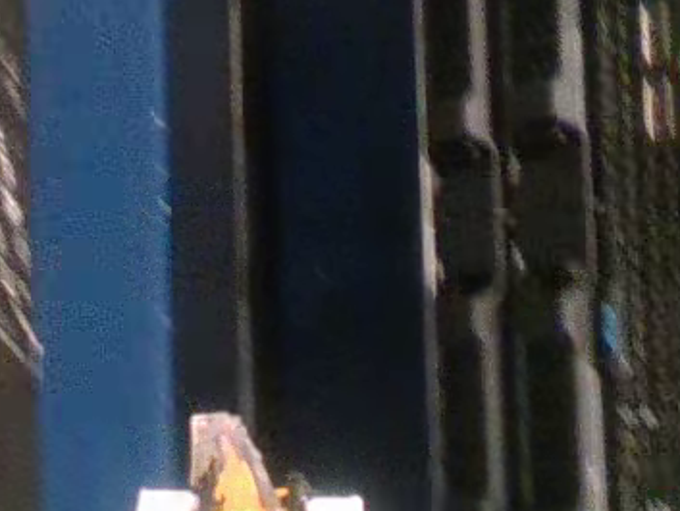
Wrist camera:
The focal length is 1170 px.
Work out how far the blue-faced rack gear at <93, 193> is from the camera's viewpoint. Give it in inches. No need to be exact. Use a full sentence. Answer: The distance from the camera to the blue-faced rack gear at <93, 193> is 16 inches.
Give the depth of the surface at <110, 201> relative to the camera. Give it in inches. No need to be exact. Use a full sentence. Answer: The image puts the surface at <110, 201> at a depth of 17 inches.
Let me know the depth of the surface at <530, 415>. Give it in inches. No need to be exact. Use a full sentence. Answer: In camera coordinates, the surface at <530, 415> has a depth of 12 inches.
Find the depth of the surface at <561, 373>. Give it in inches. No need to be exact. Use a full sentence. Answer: The camera is separated from the surface at <561, 373> by 12 inches.
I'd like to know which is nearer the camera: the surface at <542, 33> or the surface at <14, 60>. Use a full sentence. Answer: Weighing the surface at <542, 33> against the surface at <14, 60> for camera distance, the nearer is the surface at <542, 33>.
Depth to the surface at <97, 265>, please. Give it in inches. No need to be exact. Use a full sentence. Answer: In camera coordinates, the surface at <97, 265> has a depth of 16 inches.
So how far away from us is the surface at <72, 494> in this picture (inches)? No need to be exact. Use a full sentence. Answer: In camera coordinates, the surface at <72, 494> has a depth of 15 inches.
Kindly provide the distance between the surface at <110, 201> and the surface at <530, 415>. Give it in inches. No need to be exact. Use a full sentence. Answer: The estimated distance from the surface at <530, 415> to the surface at <110, 201> is 7 inches.
